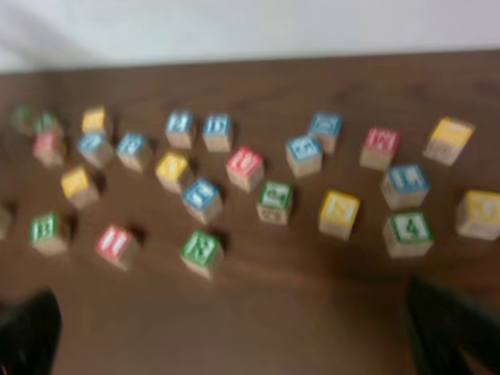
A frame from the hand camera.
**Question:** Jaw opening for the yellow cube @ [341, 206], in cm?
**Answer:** 3 cm.

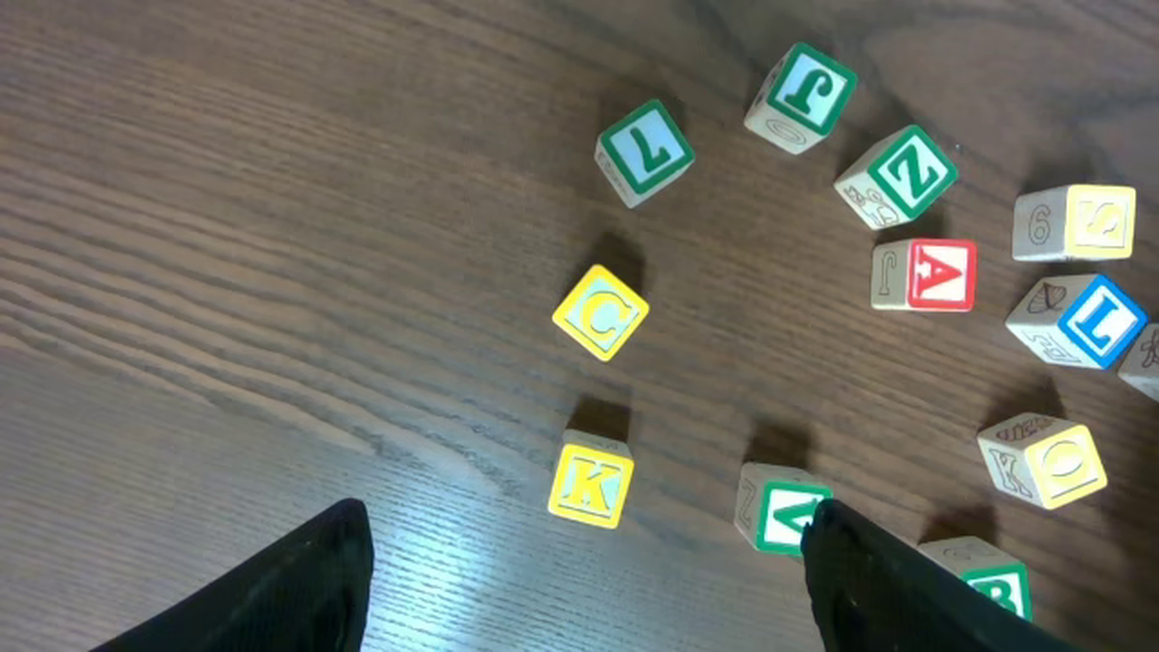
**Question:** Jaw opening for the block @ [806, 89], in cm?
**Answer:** 3 cm.

